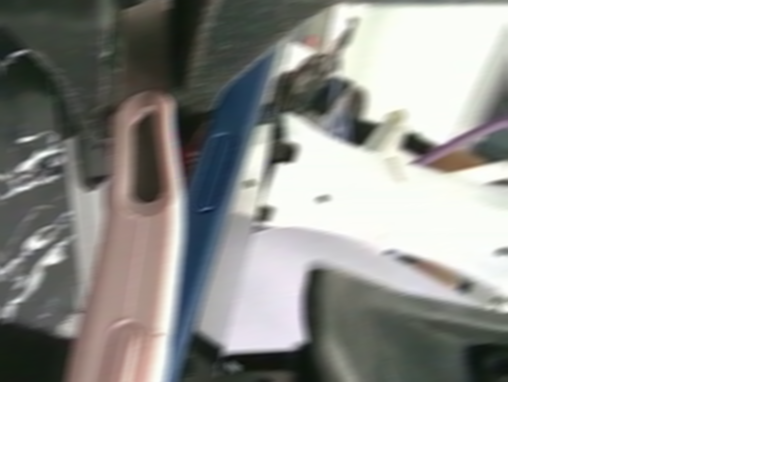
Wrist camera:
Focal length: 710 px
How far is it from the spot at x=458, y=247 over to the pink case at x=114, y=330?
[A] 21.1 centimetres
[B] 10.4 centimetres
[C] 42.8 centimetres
C
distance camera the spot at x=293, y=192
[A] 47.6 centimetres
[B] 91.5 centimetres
A
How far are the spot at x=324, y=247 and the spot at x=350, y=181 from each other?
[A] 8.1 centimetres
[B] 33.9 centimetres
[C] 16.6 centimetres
B
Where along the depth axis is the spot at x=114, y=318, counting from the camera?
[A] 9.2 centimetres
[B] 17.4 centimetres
A
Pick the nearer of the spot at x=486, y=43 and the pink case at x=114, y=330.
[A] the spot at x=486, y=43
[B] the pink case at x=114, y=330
B
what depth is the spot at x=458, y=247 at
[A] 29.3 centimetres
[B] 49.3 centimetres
B
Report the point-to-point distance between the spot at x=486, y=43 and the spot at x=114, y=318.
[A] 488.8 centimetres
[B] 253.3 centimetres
B
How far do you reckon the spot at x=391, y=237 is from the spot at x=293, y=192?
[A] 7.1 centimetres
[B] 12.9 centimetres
A
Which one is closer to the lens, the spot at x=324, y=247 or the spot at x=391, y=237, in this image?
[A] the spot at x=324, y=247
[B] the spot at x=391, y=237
B
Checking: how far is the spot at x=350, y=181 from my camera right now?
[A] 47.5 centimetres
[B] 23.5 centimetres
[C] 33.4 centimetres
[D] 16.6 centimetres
A
